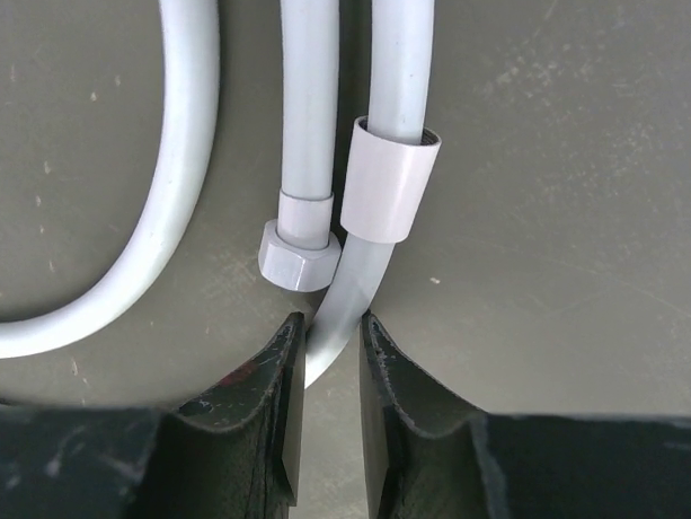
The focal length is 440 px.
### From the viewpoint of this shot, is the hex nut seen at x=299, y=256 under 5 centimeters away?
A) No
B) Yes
A

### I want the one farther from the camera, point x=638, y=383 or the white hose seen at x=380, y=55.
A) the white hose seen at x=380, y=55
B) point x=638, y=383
B

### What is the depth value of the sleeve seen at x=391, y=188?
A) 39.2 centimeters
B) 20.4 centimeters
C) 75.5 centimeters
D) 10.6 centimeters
D

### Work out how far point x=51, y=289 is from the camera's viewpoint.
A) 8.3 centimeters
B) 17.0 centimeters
B

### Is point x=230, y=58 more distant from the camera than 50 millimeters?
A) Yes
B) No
A

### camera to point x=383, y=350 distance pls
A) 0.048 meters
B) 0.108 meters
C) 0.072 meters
B

